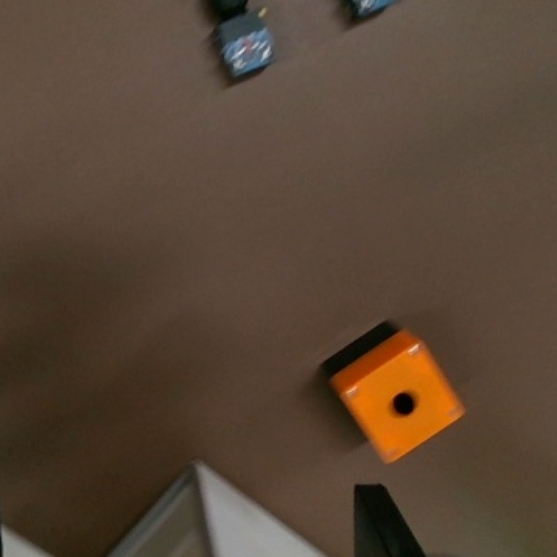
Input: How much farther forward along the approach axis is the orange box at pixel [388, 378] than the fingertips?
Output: 11.9 inches.
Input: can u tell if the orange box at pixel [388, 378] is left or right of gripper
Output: Right.
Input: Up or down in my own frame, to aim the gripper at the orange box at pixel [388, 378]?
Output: Down.
